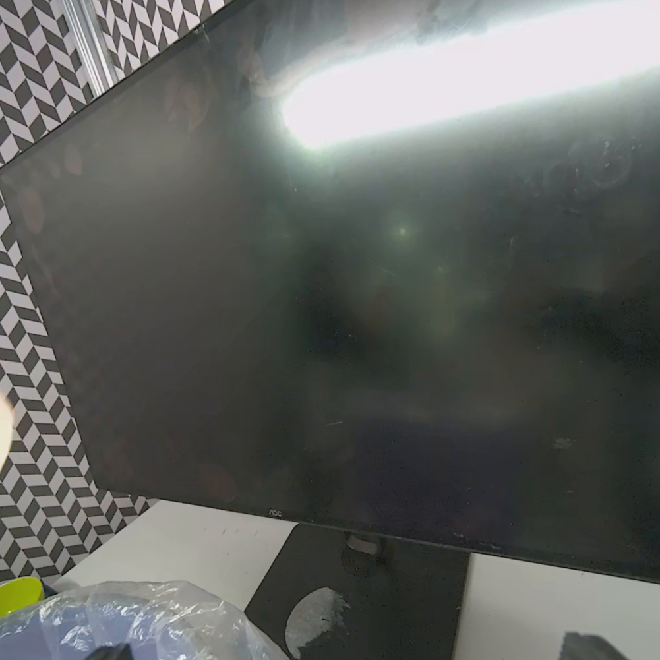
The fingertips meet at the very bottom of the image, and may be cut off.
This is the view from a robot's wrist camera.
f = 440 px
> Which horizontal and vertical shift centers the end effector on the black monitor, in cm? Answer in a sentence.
Correction is 5.8 cm to the right and 1.6 cm up.
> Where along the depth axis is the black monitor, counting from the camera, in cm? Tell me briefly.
Roughly 27.4 cm from the viewpoint.
